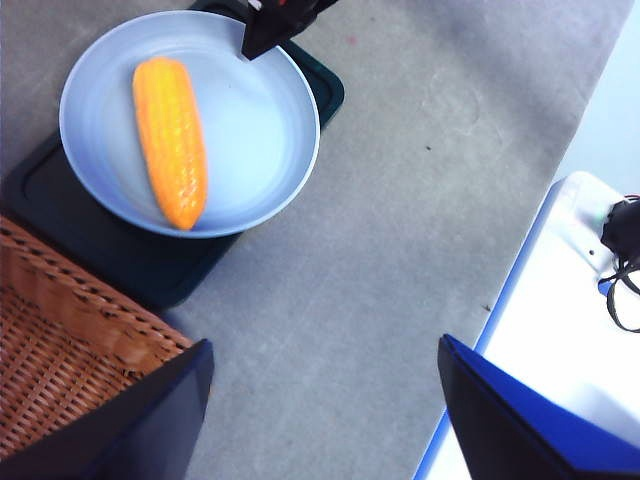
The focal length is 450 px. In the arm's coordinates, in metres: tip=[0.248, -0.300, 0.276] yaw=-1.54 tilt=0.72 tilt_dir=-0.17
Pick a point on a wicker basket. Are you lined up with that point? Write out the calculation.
Wicker basket: at (60, 351)
Where the gripper would land if lowered vertically: (272, 384)
Offset right in the picture ≈ -0.151 m
Offset up in the picture ≈ 0.021 m
Picture right, in the arm's axes = (cos(yaw), sin(yaw)) = (cos(-1.54), sin(-1.54)) = (0.031, -1.000)
Picture up, in the arm's axes = (-sin(yaw), cos(yaw)) = (1.000, 0.031)
Move = offset right × picture right + offset up × picture up = -0.151 × (0.031, -1.000) + 0.021 × (1.000, 0.031) = (0.016, 0.152) m
Target = tip + move = (0.248, -0.300) + (0.016, 0.152) = (0.264, -0.148) m
Length of the move = √(0.016² + 0.152²) = 0.153 m
Lined up (within 0.02 m)? 0.153 ≥ 0.02, so no
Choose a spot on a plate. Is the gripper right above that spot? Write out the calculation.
Plate: at (260, 130)
Where the gripper would land if lowered vertically: (272, 384)
Offset right in the picture ≈ -0.021 m
Offset up in the picture ≈ 0.218 m
Picture right, in the arm's axes = (cos(yaw), sin(yaw)) = (cos(-1.54), sin(-1.54)) = (0.031, -1.000)
Picture up, in the arm's axes = (-sin(yaw), cos(yaw)) = (1.000, 0.031)
Move = offset right × picture right + offset up × picture up = -0.021 × (0.031, -1.000) + 0.218 × (1.000, 0.031) = (0.217, 0.028) m
Target = tip + move = (0.248, -0.300) + (0.217, 0.028) = (0.465, -0.272) m
Length of the move = √(0.217² + 0.028²) = 0.219 m
Lined up (within 0.02 m)? 0.219 ≥ 0.02, so no
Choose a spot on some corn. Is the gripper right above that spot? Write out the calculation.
Corn: at (171, 141)
Where the gripper would land if lowered vertically: (272, 384)
Offset right in the picture ≈ -0.089 m
Offset up in the picture ≈ 0.177 m
Picture right, in the arm's axes = (cos(yaw), sin(yaw)) = (cos(-1.54), sin(-1.54)) = (0.031, -1.000)
Picture up, in the arm's axes = (-sin(yaw), cos(yaw)) = (1.000, 0.031)
Move = offset right × picture right + offset up × picture up = -0.089 × (0.031, -1.000) + 0.177 × (1.000, 0.031) = (0.174, 0.094) m
Target = tip + move = (0.248, -0.300) + (0.174, 0.094) = (0.422, -0.206) m
Length of the move = √(0.174² + 0.094²) = 0.198 m
Lined up (within 0.02 m)? 0.198 ≥ 0.02, so no
